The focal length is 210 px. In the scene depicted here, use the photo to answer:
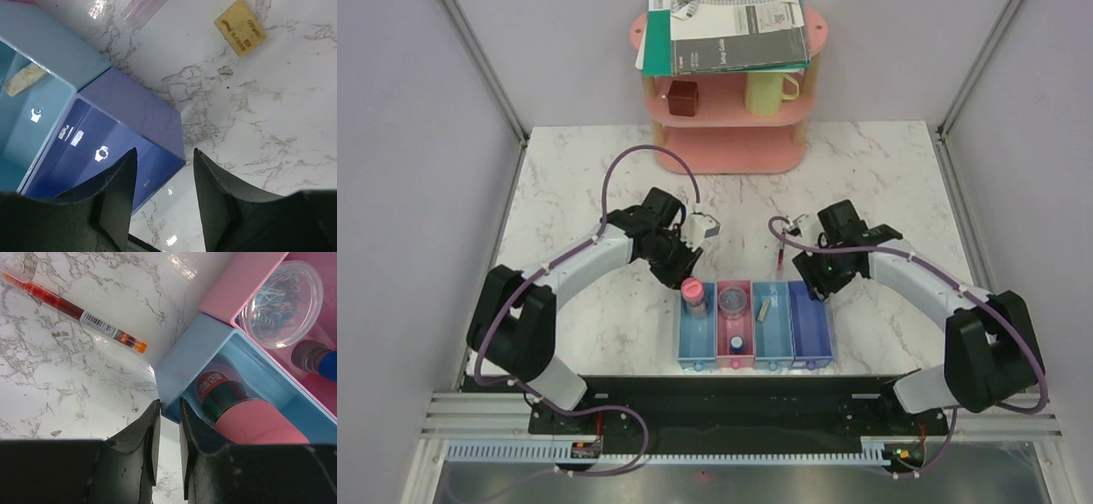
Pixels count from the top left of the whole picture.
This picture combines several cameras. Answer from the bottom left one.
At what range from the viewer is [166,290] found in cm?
17.6

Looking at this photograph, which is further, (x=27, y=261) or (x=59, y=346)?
(x=59, y=346)

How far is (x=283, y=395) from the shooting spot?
0.804ft

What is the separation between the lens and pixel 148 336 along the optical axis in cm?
18.8

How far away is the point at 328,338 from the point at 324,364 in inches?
2.12

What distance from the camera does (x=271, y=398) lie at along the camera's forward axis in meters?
0.243

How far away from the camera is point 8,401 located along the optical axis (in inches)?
7.27

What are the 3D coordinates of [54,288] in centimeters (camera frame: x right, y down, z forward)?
(-9.0, -7.0, 15.8)

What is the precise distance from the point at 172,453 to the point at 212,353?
6.56 inches

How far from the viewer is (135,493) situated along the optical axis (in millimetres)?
61

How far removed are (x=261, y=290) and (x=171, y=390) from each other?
96mm

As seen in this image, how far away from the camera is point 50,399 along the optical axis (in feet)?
0.630

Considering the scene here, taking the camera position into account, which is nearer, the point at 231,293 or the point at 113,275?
the point at 231,293

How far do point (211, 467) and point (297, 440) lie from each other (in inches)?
2.85

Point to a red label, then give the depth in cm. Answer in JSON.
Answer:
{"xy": [211, 383], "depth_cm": 14.1}

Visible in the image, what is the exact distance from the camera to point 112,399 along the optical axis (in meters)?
0.206

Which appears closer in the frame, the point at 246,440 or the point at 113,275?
the point at 246,440

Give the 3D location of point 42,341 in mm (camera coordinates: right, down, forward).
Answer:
(-108, -32, 171)
